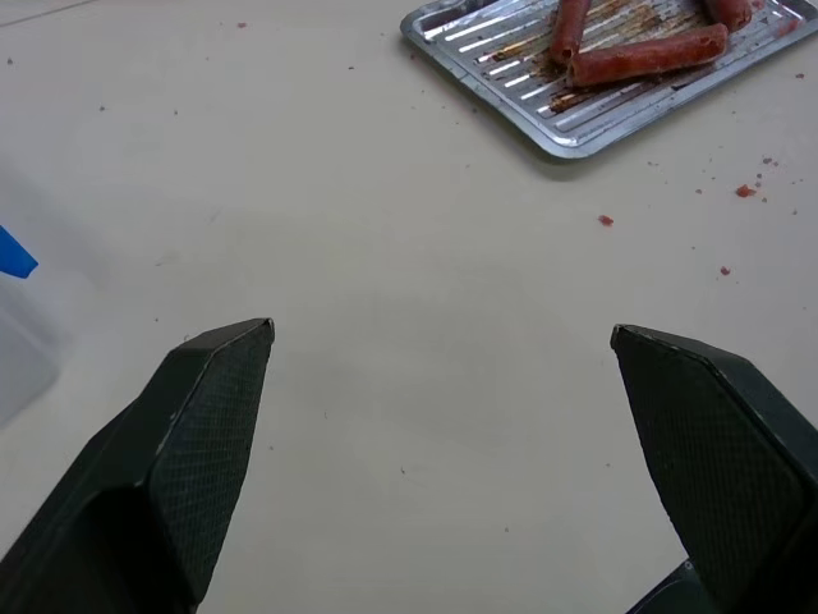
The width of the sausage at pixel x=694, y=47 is 15 millimeters.
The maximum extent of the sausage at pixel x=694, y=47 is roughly 83 millimeters.
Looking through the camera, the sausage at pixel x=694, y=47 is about 245 millimeters away.
